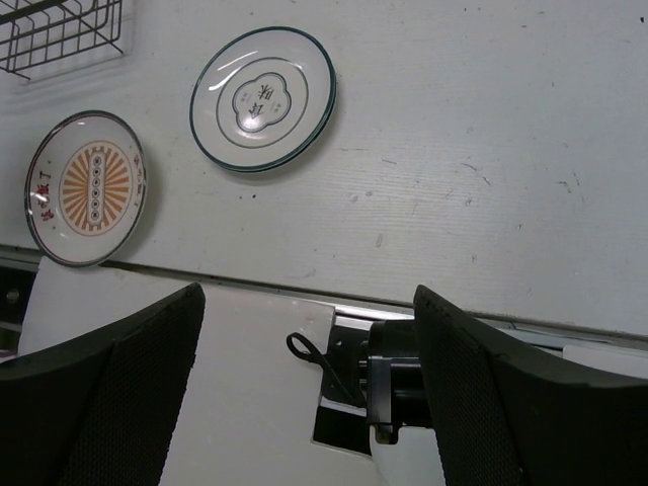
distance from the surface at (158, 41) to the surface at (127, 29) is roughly seven centimetres
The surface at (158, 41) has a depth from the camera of fifty-five centimetres.
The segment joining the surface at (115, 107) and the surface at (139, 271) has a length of twenty-four centimetres.
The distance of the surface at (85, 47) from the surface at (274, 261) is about forty-seven centimetres.
